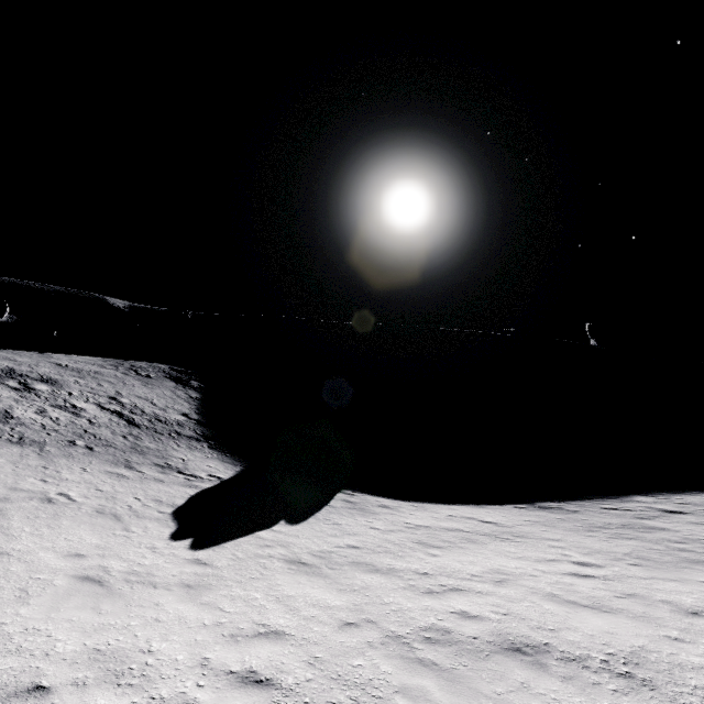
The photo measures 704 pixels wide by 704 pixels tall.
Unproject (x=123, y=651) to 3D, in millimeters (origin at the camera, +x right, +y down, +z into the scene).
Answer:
(-3067, 4028, 4730)

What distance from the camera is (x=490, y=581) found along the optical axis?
8.23m

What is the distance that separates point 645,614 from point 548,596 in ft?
5.51

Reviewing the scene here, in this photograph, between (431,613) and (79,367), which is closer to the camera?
(431,613)

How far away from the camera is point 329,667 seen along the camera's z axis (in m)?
4.83

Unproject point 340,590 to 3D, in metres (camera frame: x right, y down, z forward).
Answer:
(-0.24, 5.02, 7.41)

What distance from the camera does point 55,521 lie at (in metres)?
8.74

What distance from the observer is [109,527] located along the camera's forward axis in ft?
29.8

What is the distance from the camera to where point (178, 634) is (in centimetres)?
529

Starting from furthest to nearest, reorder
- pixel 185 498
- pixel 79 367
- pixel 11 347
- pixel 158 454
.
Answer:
pixel 11 347
pixel 79 367
pixel 158 454
pixel 185 498

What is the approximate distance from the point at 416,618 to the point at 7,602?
6.67 meters

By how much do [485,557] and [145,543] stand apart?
891 cm

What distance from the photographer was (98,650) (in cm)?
468

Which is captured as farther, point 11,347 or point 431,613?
point 11,347

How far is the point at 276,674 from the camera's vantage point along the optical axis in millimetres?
4582

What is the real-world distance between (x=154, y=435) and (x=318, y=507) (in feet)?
37.3

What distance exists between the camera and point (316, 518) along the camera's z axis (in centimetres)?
1238

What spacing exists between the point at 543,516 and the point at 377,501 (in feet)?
22.1

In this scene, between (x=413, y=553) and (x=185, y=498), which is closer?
(x=413, y=553)

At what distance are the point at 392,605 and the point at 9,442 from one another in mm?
15748

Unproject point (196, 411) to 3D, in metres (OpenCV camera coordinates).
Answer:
(-11.51, 4.43, 26.03)

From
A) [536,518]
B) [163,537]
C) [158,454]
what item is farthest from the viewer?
[158,454]

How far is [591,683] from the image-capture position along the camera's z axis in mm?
4879
